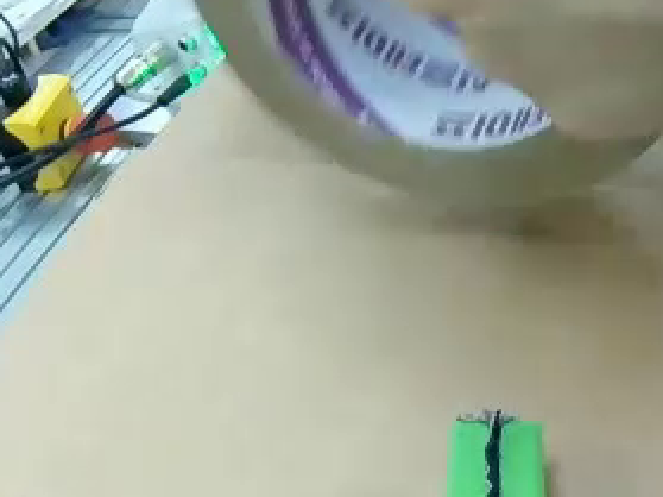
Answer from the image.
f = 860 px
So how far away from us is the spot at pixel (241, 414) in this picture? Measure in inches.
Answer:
In camera coordinates, the spot at pixel (241, 414) has a depth of 7.7 inches.
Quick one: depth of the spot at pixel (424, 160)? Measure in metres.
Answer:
The spot at pixel (424, 160) has a depth from the camera of 0.194 metres.
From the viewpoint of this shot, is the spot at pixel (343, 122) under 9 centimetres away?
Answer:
No
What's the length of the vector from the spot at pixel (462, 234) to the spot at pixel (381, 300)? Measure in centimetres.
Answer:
In the real scene, the spot at pixel (462, 234) and the spot at pixel (381, 300) are separated by 2.9 centimetres, point to point.
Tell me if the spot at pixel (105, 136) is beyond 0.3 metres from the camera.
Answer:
Yes
